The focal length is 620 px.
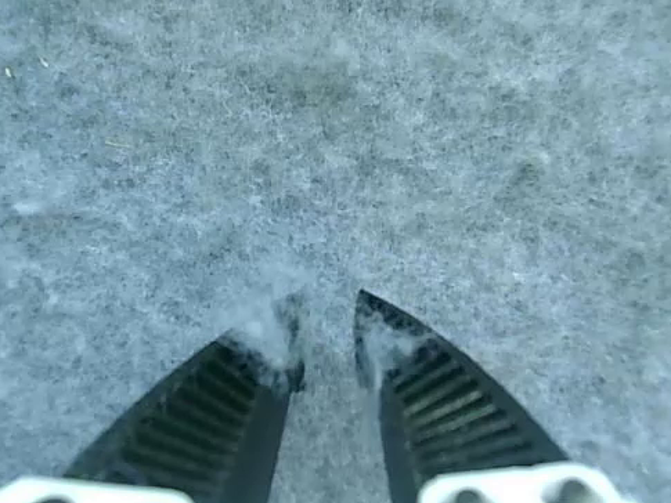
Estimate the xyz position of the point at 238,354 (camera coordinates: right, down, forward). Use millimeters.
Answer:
(-17, 18, 112)

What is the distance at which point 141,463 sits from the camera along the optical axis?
8.5 centimetres

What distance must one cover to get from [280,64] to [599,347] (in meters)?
0.091

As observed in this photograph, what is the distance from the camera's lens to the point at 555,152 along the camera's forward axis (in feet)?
0.437

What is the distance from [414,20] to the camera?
0.135m

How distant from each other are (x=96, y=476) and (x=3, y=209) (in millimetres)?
82

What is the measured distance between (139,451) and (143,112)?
0.079 m

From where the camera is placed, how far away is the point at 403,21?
0.444 ft

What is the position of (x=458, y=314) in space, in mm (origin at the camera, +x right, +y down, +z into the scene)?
(26, 13, 133)

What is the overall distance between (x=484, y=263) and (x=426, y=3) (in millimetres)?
58

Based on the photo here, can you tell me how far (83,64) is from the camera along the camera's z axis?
138 millimetres

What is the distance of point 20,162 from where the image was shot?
138 millimetres

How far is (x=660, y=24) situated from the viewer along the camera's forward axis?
13.3 cm

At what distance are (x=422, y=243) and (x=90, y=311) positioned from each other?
7.4 centimetres

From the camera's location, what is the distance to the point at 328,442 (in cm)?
13.4

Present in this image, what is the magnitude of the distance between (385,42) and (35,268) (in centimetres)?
9.2

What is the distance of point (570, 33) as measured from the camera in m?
0.134

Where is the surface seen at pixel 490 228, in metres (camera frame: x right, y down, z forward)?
(0.033, -0.005, 0.134)
